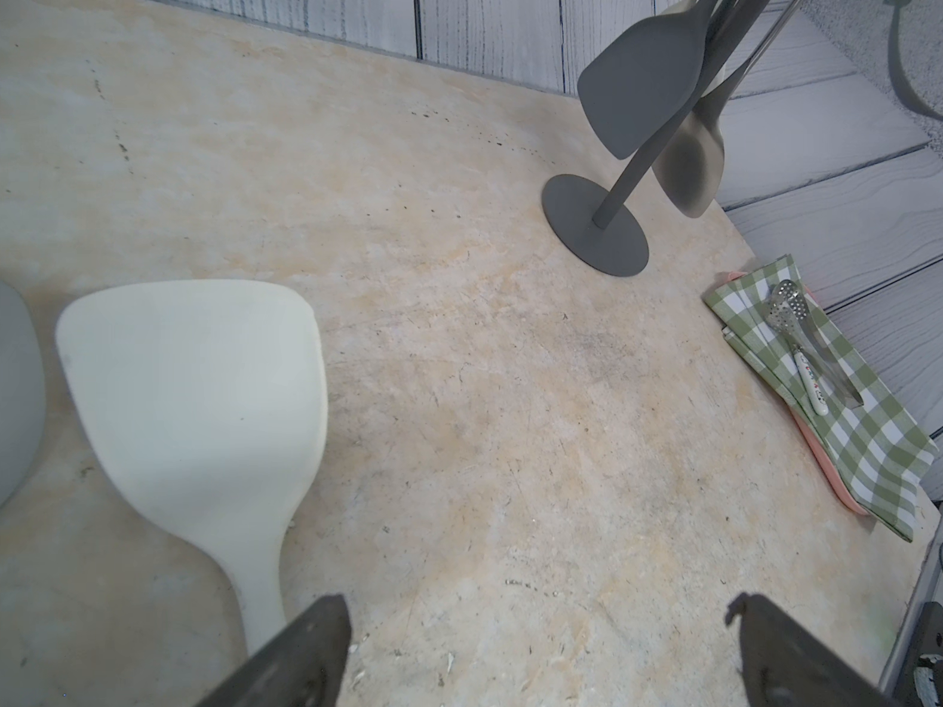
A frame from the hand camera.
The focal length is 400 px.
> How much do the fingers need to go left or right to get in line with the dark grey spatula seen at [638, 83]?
The lateral move that lines the hand up with the dark grey spatula seen at [638, 83] is 8.4 cm right.
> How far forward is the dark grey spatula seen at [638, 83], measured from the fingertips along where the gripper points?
The forward offset of the dark grey spatula seen at [638, 83] from the gripper's fingertips along the gripper's pointing direction is 31.2 cm.
